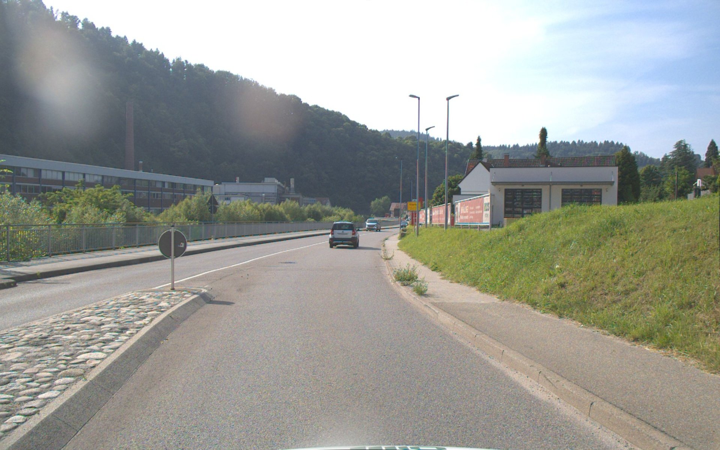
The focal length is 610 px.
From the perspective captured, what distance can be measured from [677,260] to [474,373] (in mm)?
4140

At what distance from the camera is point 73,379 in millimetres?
5516

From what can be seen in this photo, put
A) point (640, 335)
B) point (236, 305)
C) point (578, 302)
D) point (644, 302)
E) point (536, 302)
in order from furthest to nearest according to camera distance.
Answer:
1. point (236, 305)
2. point (536, 302)
3. point (578, 302)
4. point (644, 302)
5. point (640, 335)

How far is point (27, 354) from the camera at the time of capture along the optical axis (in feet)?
21.9

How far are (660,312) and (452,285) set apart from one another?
6.94 metres

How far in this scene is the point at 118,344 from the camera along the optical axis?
23.6ft

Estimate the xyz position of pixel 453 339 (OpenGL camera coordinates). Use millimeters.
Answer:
(1170, -1502, -8078)

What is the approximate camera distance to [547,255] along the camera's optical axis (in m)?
12.4

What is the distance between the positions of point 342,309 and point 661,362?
612 cm

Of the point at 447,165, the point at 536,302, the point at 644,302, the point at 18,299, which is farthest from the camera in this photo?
the point at 447,165

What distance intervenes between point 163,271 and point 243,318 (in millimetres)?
11345

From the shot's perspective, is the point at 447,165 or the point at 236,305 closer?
the point at 236,305

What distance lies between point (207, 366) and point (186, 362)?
0.37 metres

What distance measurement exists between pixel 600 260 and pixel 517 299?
1566 millimetres

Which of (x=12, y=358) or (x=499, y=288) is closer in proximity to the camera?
(x=12, y=358)

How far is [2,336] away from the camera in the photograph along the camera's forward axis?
7935mm

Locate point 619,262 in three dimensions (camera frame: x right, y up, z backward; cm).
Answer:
(410, -63, -979)

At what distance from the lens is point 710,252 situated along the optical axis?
831 centimetres

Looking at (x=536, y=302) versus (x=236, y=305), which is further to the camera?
(x=236, y=305)

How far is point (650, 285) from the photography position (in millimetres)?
8333

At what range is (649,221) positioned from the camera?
10.9 m

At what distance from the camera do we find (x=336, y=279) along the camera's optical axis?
17332mm

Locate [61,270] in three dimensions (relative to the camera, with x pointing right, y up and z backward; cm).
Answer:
(-969, -149, -1926)
